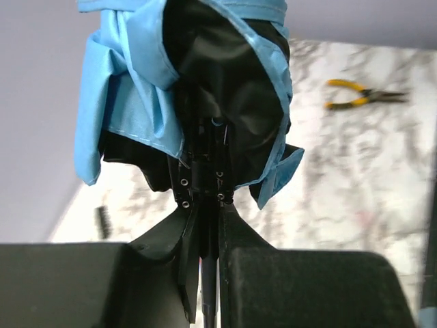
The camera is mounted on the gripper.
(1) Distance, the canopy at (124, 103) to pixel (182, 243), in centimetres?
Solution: 4.6
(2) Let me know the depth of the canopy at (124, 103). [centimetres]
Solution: 8.2
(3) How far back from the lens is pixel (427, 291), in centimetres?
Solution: 42.1
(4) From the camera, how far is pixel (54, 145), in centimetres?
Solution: 57.4
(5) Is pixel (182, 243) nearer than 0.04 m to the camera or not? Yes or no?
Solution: No.
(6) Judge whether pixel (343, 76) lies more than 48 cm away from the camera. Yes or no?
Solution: Yes.
